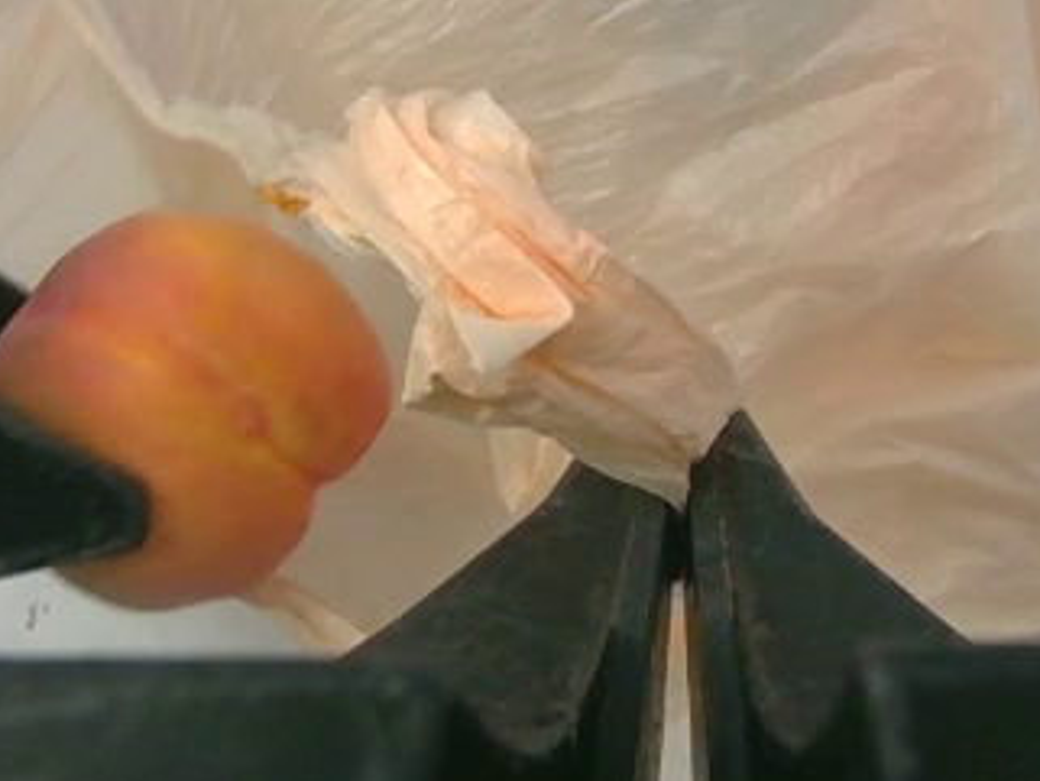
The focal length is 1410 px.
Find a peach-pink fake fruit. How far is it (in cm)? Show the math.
Position in the image: (183, 351)
Endpoints: (29, 296), (309, 506)
Apparent span = sqrt((309 - 29)^2 + (506 - 296)^2) = 350 px
Real span: about 6.7 cm
Distance = focal length * real span / apparent span = 1410 * 6.7 / 350 = 27.0 cm
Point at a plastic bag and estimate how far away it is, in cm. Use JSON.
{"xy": [775, 37], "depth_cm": 21.9}
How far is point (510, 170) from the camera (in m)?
0.099
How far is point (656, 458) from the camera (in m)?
0.116
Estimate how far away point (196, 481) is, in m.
0.258
